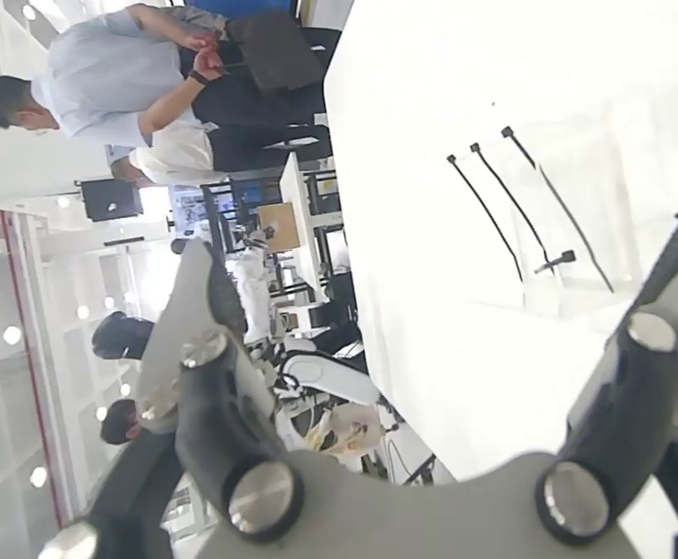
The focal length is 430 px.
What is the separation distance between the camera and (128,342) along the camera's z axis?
6.551 ft

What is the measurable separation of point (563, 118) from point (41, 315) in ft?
16.802

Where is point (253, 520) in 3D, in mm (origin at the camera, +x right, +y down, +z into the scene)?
(-10, 31, 62)

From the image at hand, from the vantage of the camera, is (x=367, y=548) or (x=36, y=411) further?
(x=36, y=411)

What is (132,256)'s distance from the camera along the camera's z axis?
16.436 ft

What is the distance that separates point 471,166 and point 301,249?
1.670m

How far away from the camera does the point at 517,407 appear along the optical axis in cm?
30.4

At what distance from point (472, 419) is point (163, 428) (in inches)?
13.98

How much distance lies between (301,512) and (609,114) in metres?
0.197

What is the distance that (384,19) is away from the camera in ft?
1.270

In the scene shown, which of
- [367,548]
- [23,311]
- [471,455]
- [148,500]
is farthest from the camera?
[23,311]

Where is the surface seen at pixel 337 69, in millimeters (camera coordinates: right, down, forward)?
(3, -322, 604)

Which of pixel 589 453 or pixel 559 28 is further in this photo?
pixel 559 28

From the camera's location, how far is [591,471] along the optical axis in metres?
0.058

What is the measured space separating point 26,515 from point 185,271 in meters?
5.312

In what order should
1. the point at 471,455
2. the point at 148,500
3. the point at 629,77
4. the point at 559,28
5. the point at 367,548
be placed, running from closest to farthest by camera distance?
the point at 367,548 < the point at 148,500 < the point at 629,77 < the point at 559,28 < the point at 471,455

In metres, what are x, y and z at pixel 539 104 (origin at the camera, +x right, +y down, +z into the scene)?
(0.115, -0.100, 0.204)

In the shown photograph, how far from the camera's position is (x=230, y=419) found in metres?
0.080

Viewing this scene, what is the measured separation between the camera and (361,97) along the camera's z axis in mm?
509

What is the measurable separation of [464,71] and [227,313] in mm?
253

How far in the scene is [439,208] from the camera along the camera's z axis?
1.187ft

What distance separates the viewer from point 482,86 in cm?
25.1

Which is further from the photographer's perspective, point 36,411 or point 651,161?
point 36,411
